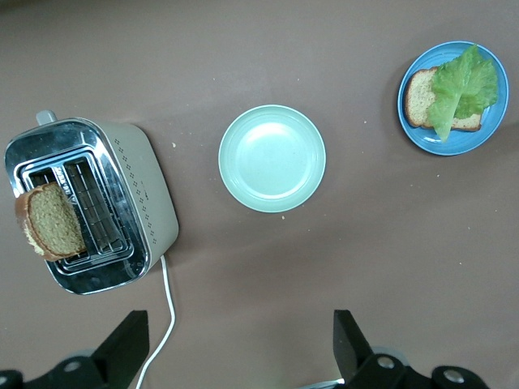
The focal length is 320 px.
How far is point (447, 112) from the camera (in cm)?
53.1
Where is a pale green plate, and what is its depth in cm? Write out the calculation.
Pixel: (272, 158)
Edges: (218, 158), (326, 158)
Apparent size = 326 - 218 = 108 px
Actual size: about 20.0 cm
Depth = focal length * actual size / apparent size = 320 * 20.0 / 108 = 59.3 cm
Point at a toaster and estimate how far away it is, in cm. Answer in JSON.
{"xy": [147, 195], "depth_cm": 49.5}
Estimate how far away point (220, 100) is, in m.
0.586
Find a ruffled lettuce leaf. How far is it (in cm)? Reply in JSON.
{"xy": [464, 81], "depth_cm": 53.1}
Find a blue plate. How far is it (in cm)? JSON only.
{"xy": [466, 147], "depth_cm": 58.0}
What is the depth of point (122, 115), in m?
0.592
